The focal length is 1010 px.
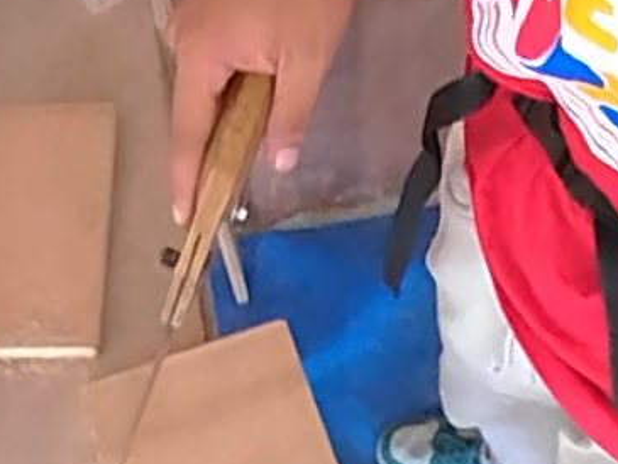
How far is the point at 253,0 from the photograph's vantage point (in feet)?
1.487

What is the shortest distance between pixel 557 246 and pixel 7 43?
0.633 m

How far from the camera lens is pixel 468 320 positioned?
765 millimetres

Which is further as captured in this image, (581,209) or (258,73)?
(581,209)

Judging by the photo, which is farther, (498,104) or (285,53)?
(498,104)

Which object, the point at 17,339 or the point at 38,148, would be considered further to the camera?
the point at 38,148

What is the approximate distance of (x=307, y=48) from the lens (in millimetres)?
464

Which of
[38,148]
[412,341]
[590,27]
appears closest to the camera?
[590,27]

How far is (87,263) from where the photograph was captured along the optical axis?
2.766 feet

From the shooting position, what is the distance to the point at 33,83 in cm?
95.0

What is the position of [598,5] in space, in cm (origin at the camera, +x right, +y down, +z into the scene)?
(9.8, -7.7, 33.9)

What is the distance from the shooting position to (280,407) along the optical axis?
780 mm

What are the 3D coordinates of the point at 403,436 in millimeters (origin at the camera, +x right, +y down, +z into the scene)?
(136, 293, 1452)

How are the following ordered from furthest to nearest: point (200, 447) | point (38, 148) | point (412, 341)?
point (412, 341)
point (38, 148)
point (200, 447)

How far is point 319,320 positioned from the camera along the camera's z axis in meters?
1.565

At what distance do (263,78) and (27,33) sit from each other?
57.8 cm

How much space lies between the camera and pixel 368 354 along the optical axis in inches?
60.43

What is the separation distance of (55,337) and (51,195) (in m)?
0.137

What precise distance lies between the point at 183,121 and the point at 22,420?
41.4 centimetres

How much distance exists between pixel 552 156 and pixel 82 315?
0.437 m

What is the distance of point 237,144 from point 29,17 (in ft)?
1.952

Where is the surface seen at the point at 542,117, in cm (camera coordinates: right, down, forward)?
(12.4, -6.1, 53.2)

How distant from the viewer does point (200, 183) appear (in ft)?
1.577
